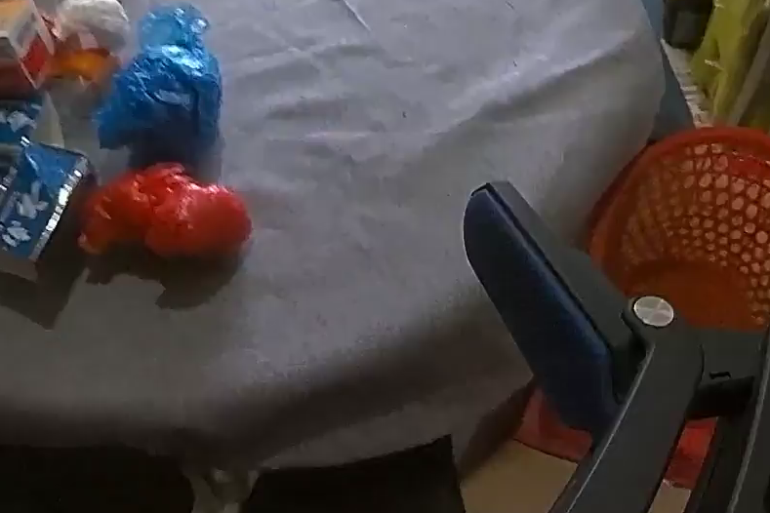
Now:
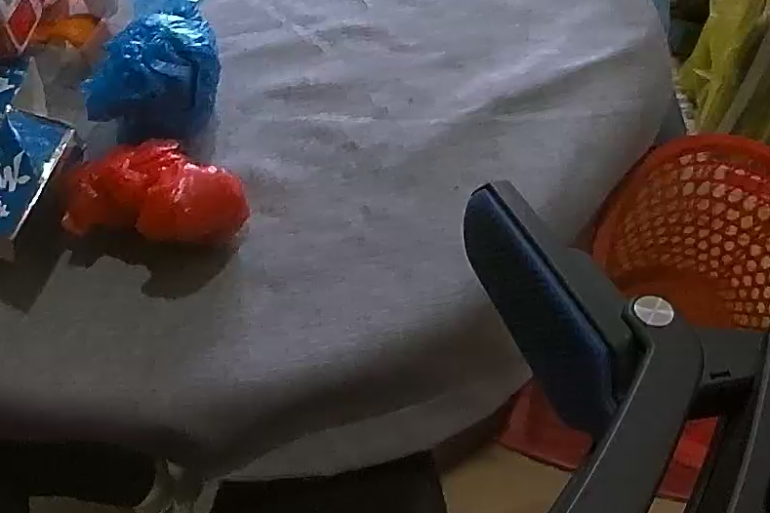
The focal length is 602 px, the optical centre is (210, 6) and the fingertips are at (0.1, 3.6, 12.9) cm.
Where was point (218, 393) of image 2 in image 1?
[229, 395]
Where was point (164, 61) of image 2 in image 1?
[167, 91]
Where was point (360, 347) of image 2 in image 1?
[361, 348]
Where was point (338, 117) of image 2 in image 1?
[336, 133]
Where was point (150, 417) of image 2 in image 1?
[167, 420]
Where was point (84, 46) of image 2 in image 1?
[95, 79]
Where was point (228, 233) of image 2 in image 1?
[233, 247]
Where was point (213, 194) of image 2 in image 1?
[215, 211]
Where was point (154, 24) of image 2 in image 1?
[157, 57]
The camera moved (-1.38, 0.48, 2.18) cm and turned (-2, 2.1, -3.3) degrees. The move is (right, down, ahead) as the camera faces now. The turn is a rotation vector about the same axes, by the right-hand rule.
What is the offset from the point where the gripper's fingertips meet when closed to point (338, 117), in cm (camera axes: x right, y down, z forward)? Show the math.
Match in image 1: (336, 133)
Lens distortion: small
Corrected for the turn = (336, 133) rotated by (2, -2.1, 3.3) degrees = (306, 117)
Disparity in x = 306 - 338 = -32 px
Pixels from centre = 306 - 210 = 96 px
Depth = (focal length * move right - pixels from centre * move ahead) / disparity = (602 * (-1.38) - 96 * 2.18) / (-32) = (-830.76 - 209.28) / (-32) = -1040.04 / (-32) = 32.5 cm
Right of the camera ≈ 7.1 cm
Down from the camera ≈ 6.2 cm
From the fingertips = (right, down, depth) - fingertips = (7.1, 6.2, 32.5) - (0.1, 3.6, 12.9) = (7.0, 2.6, 19.6) cm
Between the fingers? no
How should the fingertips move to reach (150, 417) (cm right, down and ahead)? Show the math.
Match in image 1: (167, 420)
Lens distortion: too large to triangulate
Estimated depth ≈ 21.4 cm
Right of the camera ≈ -2.6 cm
Down from the camera ≈ 17.7 cm
From the fingertips = (right, down, depth) - fingertips = (-2.6, 17.7, 21.4) - (0.1, 3.6, 12.9) = (-2.7, 14.1, 8.5) cm
Between the fingers? no
